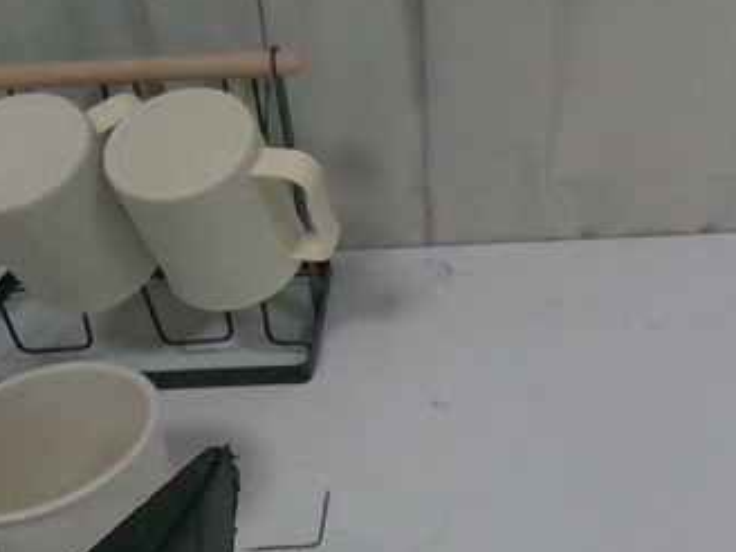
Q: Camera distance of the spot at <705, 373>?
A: Roughly 19.7 inches from the viewpoint.
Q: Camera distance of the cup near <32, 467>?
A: Roughly 16.7 inches from the viewpoint.
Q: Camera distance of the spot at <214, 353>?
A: Roughly 21.9 inches from the viewpoint.
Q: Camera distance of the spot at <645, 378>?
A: Roughly 19.8 inches from the viewpoint.
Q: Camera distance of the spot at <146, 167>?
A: Roughly 17.3 inches from the viewpoint.
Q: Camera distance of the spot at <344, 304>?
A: Roughly 23.6 inches from the viewpoint.
